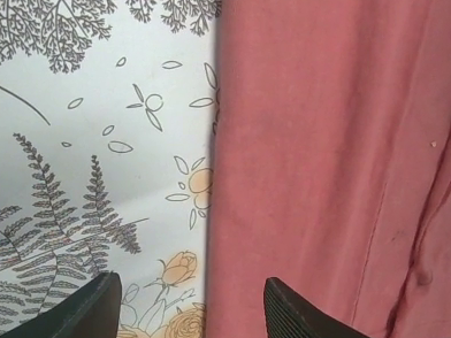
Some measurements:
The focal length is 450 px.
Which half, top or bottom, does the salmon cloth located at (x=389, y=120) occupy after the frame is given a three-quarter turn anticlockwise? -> Bottom
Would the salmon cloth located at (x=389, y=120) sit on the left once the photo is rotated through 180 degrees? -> Yes
